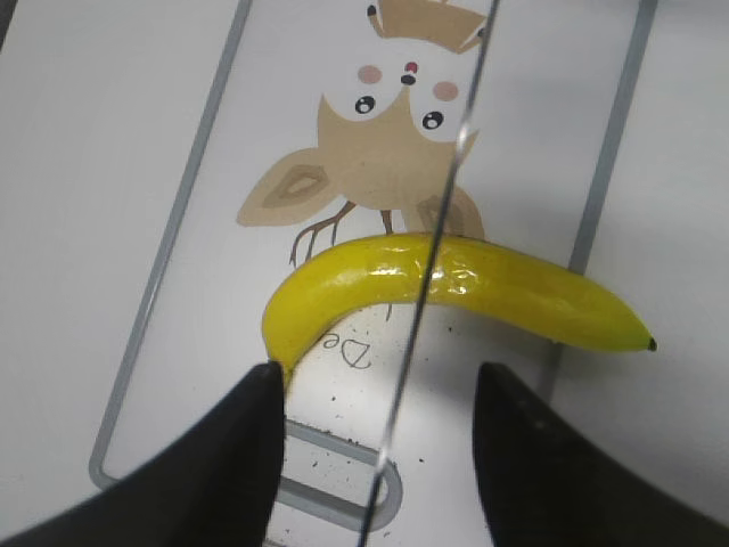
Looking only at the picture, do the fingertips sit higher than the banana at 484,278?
Nope.

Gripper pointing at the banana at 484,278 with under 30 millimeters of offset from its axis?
Nope.

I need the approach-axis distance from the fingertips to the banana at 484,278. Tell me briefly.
About 137 millimeters along the axis.

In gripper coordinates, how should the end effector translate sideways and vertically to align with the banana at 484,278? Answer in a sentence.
Move 50 millimeters right and 27 millimeters down.

